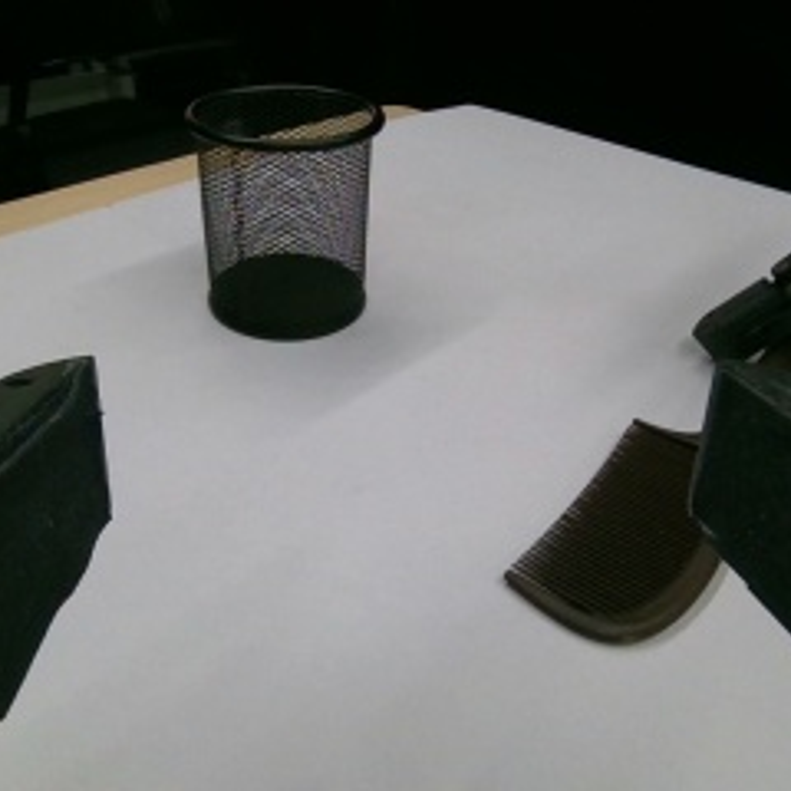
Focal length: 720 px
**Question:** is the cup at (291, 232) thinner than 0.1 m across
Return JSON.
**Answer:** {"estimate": true}

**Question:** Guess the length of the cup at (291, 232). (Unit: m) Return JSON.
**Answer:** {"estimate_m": 0.126}

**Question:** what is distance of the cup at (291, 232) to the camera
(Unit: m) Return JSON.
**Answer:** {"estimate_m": 0.321}

